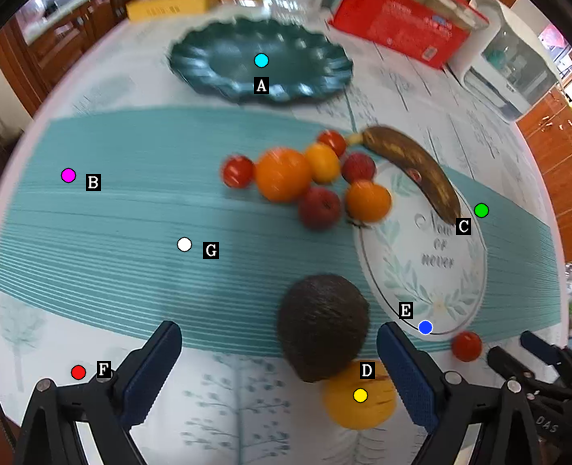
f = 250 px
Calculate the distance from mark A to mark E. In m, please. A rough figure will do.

Estimated: 0.37 meters.

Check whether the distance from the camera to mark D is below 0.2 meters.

yes

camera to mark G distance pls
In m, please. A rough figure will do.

I'd say 0.19 meters.

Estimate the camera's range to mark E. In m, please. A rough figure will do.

The depth is 0.20 meters.

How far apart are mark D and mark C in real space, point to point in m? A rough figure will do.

That's roughly 0.31 meters.

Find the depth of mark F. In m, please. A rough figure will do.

The depth is 0.13 meters.

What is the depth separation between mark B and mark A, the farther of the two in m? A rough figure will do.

Estimated 0.09 meters.

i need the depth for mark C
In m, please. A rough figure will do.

Somewhere near 0.28 meters.

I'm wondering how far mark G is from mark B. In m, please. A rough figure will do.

Close to 0.17 meters.

